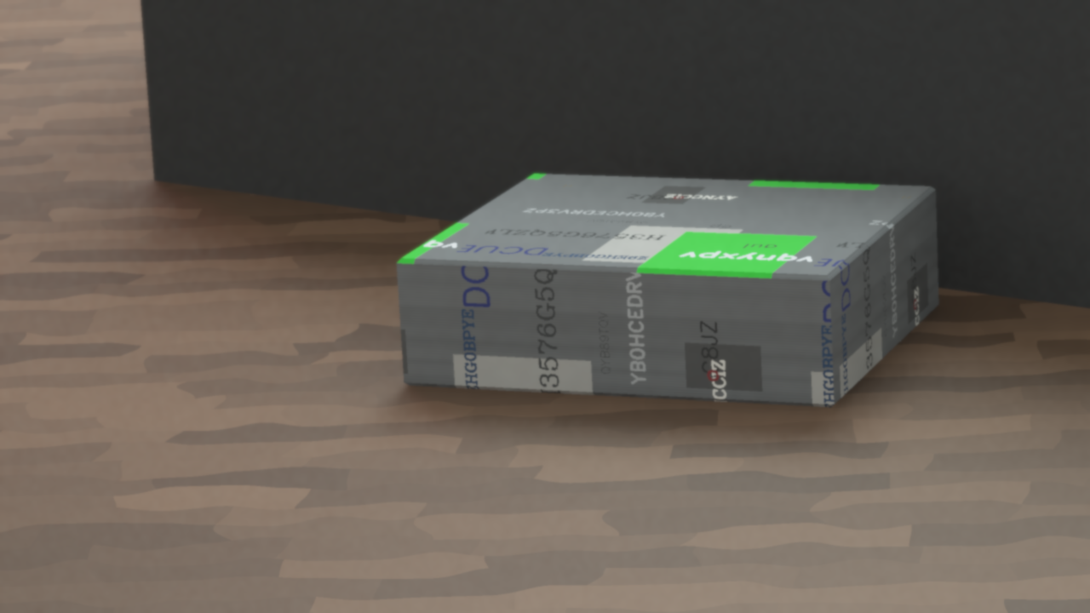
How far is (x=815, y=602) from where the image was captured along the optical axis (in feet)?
2.147

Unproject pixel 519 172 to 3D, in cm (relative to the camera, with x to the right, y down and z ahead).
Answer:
(-0.6, -2.9, 90.5)

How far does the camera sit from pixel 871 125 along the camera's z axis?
84.3 cm

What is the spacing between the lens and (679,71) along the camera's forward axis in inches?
34.27

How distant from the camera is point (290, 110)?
94.3 cm

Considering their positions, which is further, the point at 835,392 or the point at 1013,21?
the point at 1013,21

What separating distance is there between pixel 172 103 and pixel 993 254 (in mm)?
225

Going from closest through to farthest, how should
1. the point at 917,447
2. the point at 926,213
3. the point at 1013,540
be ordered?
the point at 1013,540
the point at 917,447
the point at 926,213

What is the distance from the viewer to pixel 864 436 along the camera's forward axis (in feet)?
2.434

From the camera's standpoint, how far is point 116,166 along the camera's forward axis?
0.993 m

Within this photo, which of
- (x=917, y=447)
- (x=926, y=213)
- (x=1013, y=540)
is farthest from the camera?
(x=926, y=213)

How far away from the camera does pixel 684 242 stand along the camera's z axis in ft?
2.574

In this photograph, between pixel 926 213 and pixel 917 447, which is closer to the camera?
pixel 917 447

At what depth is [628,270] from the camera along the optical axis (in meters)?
0.768

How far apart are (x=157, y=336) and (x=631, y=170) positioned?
114 millimetres

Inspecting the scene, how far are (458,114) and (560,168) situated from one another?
29 mm

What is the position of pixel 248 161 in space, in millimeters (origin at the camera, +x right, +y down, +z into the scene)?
(-68, -33, 955)

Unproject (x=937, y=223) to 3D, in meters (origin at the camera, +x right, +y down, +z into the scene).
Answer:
(0.079, -0.017, 0.838)

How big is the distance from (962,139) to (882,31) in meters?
0.027

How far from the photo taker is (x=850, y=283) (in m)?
0.766

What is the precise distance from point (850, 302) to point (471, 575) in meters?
0.122

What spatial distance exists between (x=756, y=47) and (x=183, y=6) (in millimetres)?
163

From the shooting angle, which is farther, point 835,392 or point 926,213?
point 926,213
